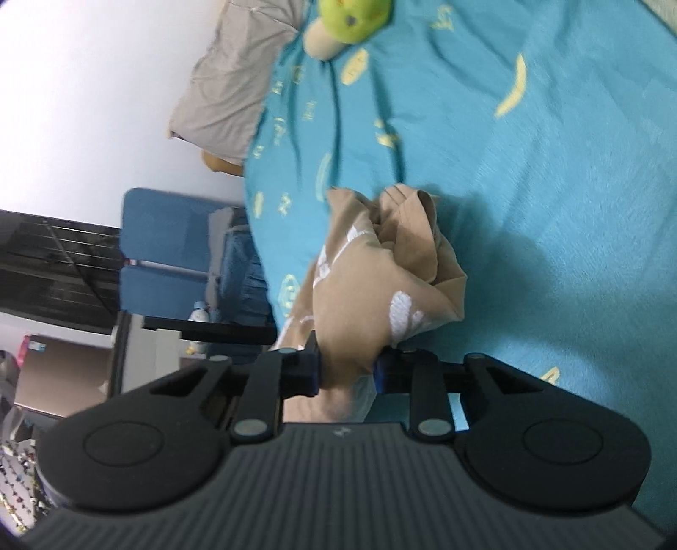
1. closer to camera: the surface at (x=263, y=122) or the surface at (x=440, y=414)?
The surface at (x=440, y=414).
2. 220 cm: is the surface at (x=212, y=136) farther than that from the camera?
No.
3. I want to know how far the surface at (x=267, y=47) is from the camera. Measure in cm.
About 83.7 cm.
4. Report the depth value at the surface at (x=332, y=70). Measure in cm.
About 51.1 cm.
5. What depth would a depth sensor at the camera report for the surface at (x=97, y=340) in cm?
About 163.3 cm.
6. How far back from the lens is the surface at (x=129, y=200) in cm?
About 119.5 cm.
